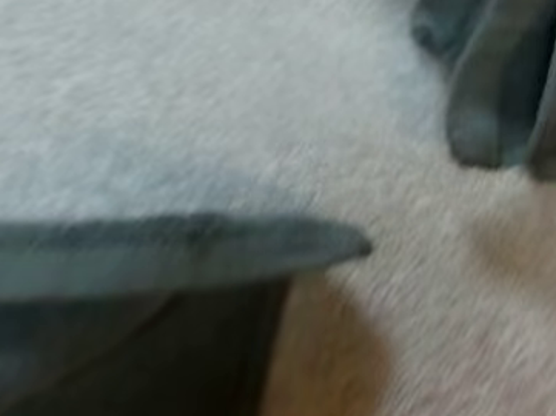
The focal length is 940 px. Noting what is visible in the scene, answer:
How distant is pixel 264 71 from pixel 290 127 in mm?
23

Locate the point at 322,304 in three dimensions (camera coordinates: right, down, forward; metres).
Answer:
(0.015, 0.033, 0.324)

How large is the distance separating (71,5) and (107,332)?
12.8 centimetres

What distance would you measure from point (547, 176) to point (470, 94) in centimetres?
4.5

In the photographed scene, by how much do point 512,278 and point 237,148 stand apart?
0.11 m

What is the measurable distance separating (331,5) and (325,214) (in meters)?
0.08

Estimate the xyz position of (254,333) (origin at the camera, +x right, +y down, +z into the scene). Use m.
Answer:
(-0.008, 0.042, 0.316)

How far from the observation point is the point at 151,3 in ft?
1.13

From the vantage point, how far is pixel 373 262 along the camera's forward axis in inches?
13.02

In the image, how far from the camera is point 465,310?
0.33 m

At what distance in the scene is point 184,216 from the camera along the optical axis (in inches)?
12.76

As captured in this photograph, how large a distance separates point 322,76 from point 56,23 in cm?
9.6

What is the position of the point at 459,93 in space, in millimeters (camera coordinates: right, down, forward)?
(67, -42, 340)

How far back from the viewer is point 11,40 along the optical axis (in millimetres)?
333

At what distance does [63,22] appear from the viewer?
33.8 cm

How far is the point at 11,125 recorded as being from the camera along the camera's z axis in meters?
0.33

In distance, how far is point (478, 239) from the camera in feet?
1.11

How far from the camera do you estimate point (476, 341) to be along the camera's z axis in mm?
328
